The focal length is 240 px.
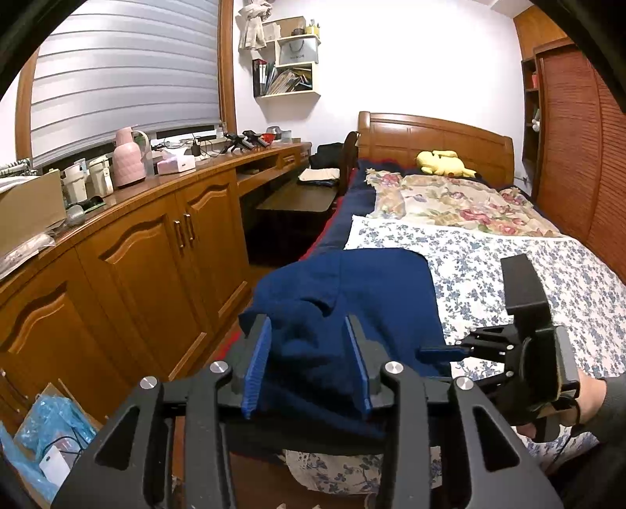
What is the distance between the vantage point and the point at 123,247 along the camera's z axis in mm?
499

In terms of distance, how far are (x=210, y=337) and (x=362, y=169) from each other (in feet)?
4.58

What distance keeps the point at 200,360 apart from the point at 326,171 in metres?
1.40

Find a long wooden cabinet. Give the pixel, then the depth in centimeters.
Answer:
(148,251), 58.6 centimeters

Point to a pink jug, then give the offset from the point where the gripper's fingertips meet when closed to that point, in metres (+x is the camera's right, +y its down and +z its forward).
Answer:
[129, 159], offset (-0.643, -0.415, 0.510)

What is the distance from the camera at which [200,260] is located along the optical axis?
82.4 cm

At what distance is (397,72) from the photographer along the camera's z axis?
1.42m

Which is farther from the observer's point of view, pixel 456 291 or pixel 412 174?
pixel 412 174

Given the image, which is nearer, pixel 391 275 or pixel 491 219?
pixel 391 275

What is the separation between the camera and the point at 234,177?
948 millimetres

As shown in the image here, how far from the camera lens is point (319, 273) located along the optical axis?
0.31 m

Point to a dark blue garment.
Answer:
(344, 313)

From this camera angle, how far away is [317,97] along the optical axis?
67.83 inches

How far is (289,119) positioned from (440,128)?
130.6 centimetres

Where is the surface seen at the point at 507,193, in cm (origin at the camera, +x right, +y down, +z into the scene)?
(152.8, -53.7, 131.5)

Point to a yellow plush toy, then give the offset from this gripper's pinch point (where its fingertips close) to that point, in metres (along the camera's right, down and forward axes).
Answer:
(444, 163), offset (1.011, -0.775, 1.328)

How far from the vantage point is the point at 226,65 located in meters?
1.21

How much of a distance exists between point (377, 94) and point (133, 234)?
1988 millimetres

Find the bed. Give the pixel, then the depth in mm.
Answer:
(473, 274), 553 mm

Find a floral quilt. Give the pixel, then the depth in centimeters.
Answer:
[450,200], 117.6 centimeters

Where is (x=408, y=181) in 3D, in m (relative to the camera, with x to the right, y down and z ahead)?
(0.665, -0.537, 1.422)

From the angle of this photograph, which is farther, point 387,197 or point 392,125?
point 392,125

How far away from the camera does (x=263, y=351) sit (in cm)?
9.6
